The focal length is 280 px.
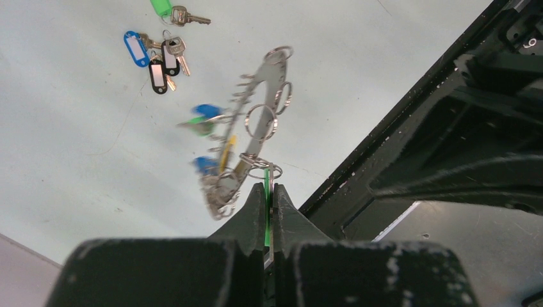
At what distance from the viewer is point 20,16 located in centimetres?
37.0

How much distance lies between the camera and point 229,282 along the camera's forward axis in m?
0.037

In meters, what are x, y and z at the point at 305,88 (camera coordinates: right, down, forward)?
(0.046, -0.096, 0.405)

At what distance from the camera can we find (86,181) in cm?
45.1

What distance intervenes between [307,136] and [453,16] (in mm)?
259

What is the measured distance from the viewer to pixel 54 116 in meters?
0.415

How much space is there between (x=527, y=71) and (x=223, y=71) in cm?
33.7

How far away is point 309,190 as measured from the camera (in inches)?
18.15

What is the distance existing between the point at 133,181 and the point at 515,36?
0.607 m

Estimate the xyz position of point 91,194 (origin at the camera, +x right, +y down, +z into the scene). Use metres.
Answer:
(-0.305, 0.068, 0.459)

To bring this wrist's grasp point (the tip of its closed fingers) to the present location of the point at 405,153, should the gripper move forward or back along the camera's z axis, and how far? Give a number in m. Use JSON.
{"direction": "forward", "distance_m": 0.037}

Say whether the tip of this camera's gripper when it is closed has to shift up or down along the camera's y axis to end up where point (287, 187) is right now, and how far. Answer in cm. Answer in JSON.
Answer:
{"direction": "down", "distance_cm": 3.6}

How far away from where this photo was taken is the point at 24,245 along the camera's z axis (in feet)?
1.618

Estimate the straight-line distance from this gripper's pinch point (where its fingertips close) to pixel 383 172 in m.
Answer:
0.089

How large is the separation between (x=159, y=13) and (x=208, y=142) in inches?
7.52

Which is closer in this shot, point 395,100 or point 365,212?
point 395,100

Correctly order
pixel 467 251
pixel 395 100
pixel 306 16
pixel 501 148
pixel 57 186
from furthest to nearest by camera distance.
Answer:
pixel 467 251, pixel 57 186, pixel 395 100, pixel 306 16, pixel 501 148

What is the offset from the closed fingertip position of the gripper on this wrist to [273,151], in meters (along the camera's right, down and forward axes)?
(0.002, -0.022, 0.288)

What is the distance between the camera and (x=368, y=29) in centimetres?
37.9

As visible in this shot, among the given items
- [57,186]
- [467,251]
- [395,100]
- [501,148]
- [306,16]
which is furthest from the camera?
[467,251]

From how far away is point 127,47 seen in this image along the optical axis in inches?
14.96

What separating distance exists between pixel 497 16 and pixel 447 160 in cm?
36.1

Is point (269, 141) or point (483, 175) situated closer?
point (483, 175)

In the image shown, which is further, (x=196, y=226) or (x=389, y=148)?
(x=196, y=226)

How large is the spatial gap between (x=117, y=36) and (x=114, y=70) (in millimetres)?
48

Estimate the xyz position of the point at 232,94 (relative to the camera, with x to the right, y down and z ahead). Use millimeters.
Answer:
(-60, -88, 407)

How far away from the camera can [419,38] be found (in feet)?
1.261
